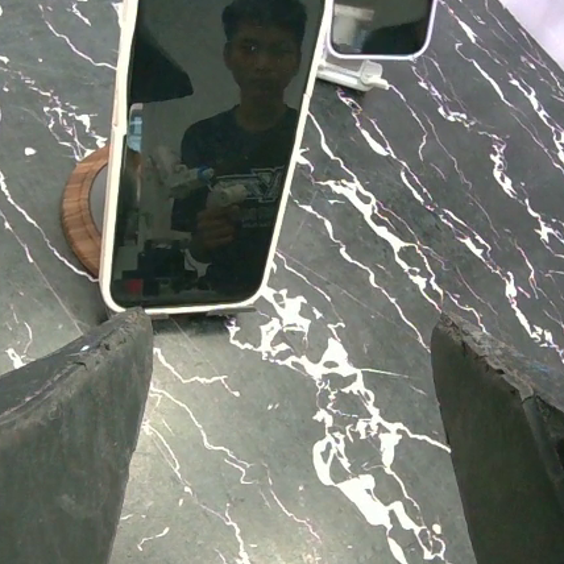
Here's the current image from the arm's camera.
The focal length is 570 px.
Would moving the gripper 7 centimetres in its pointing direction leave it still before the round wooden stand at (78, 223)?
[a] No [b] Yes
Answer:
[b]
